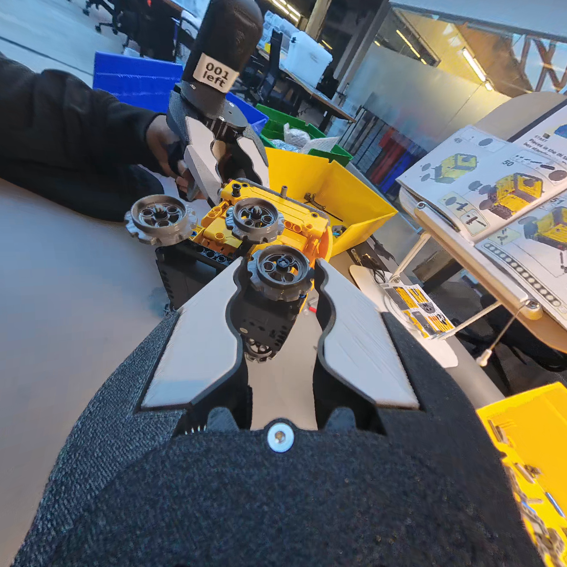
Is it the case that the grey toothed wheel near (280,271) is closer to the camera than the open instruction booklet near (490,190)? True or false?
true
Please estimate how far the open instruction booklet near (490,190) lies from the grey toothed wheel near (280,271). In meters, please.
about 0.360 m
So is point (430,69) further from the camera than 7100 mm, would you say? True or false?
false
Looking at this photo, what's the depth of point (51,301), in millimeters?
about 201 mm
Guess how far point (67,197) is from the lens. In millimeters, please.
about 263 mm
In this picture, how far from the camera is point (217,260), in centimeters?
about 15.5 cm
